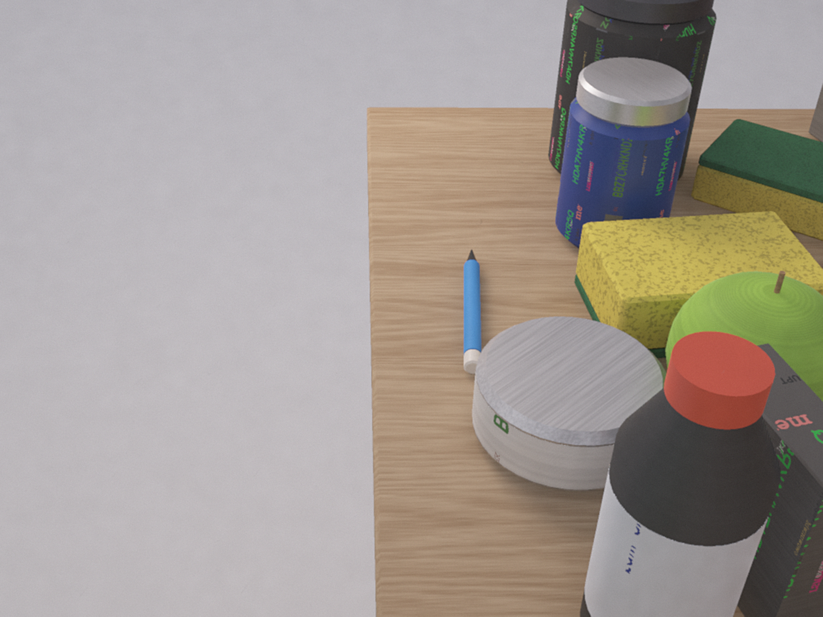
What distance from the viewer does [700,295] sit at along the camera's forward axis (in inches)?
17.35

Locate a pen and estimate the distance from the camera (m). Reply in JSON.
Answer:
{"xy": [472, 314], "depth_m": 0.511}

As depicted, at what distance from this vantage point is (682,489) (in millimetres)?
301

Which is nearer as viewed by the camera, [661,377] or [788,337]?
[788,337]

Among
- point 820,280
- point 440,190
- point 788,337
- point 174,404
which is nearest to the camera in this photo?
point 788,337

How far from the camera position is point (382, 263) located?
561 mm

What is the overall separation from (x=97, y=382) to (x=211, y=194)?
2.126 feet

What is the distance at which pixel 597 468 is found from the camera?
0.415 metres

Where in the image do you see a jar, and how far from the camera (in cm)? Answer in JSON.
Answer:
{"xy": [622, 144], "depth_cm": 52.2}

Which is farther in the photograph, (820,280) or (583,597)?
(820,280)

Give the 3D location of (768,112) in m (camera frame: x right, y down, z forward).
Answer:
(0.261, -0.144, 0.730)

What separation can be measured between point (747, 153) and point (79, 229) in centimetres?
175.7

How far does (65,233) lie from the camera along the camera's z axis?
2.102 meters

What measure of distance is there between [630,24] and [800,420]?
294mm

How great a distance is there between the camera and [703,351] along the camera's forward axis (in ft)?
0.988

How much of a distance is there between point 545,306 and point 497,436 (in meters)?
0.125

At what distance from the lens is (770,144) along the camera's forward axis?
2.047 feet

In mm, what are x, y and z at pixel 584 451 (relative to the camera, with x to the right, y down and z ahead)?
(71, 59, 408)

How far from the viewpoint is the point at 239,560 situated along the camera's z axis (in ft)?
4.703
